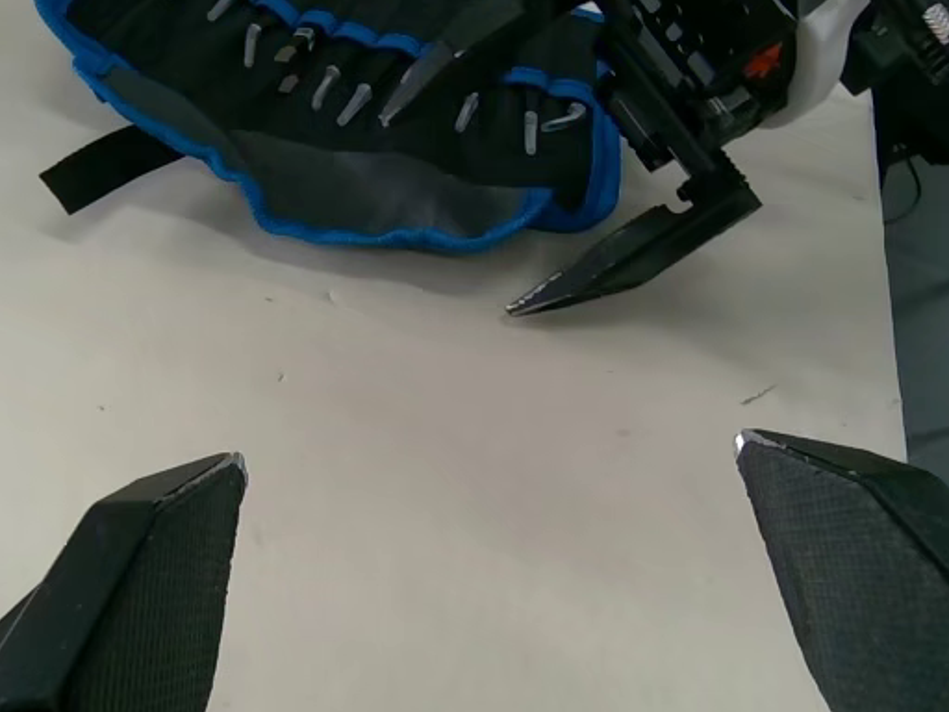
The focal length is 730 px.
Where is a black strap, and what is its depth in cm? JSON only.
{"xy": [128, 154], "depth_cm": 23.6}
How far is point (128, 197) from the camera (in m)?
0.23
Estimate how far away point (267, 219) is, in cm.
22.2
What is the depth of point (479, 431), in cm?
19.5
